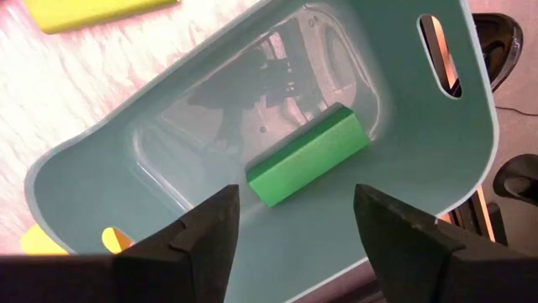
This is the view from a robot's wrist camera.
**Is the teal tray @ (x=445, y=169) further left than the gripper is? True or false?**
false

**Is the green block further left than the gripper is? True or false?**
false

